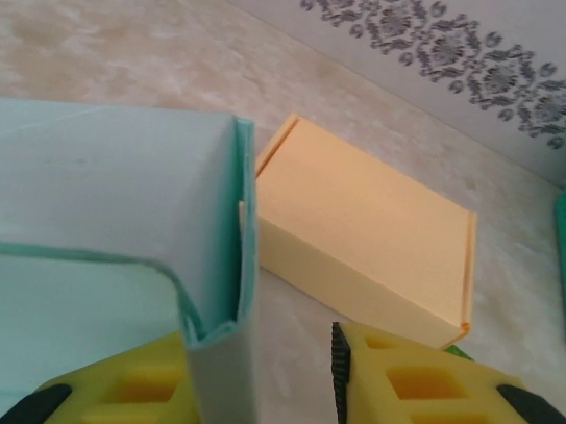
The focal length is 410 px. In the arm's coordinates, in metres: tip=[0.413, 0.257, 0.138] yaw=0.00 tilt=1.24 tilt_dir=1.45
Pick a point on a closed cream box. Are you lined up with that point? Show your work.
Closed cream box: at (368, 235)
Where the gripper would land if lowered straight down: below the image
Offset right in the image ~ 0.081 m
Offset up in the image ~ 0.108 m
Image right, in the arm's axes = (cos(yaw), sin(yaw)) = (cos(0.00), sin(0.00)) = (1.000, 0.000)
Image up, in the arm's axes = (-sin(yaw), cos(yaw)) = (0.000, 1.000)
Move = offset right * image right + offset up * image up = 0.081 * (1.000, 0.000) + 0.108 * (0.000, 1.000) = (0.081, 0.108) m
New position = tip + move = (0.413, 0.257) + (0.081, 0.108) = (0.494, 0.365) m
Length of the move = sqrt(0.081**2 + 0.108**2) = 0.135 m
Lined up (within 0.02 m)? 0.135 >= 0.02, so no
